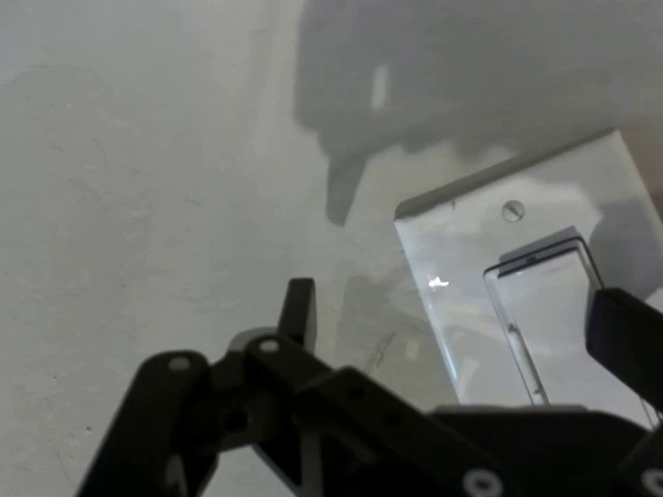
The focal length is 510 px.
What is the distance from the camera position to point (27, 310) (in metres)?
0.253

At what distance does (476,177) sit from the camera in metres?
0.178

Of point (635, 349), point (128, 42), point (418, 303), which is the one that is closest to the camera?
point (635, 349)

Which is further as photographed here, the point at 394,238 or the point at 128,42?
the point at 128,42

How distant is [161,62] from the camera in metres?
0.231

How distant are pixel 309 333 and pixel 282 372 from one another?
0.027 m

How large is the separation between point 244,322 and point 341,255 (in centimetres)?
5.1

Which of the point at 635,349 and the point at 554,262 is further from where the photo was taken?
the point at 554,262

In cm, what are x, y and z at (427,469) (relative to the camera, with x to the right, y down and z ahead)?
(1.4, 3.1, 7.1)

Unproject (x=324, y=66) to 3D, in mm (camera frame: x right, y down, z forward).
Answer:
(-3, -73, 203)

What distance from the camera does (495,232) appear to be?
167mm

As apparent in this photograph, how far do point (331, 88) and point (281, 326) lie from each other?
113 mm

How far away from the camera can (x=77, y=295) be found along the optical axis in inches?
9.61

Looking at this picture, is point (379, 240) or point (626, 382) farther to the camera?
point (379, 240)

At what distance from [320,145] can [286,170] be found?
1.7 cm

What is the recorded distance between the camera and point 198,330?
22.1cm

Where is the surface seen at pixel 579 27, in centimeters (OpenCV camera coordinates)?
(8.5, -7.6, 17.0)

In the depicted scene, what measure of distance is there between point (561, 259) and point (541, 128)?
0.048 meters

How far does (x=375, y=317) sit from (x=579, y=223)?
79 millimetres

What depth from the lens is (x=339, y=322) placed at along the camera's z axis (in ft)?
0.648

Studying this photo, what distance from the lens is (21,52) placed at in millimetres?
258

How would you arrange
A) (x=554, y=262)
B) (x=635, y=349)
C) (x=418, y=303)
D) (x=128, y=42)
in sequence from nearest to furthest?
(x=635, y=349) < (x=554, y=262) < (x=418, y=303) < (x=128, y=42)

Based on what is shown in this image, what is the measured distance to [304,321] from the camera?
128 mm
